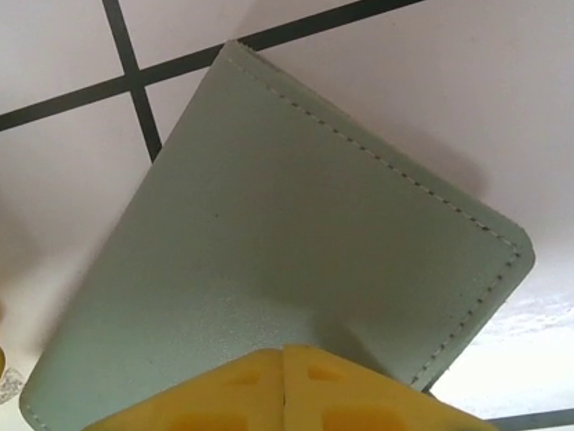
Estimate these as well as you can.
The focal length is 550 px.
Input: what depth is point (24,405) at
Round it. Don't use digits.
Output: Fourteen centimetres.
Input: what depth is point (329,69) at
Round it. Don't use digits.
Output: Twelve centimetres.
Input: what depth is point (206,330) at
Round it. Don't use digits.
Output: Twelve centimetres.
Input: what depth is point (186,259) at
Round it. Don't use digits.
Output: Twelve centimetres.
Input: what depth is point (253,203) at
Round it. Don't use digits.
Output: Eleven centimetres.
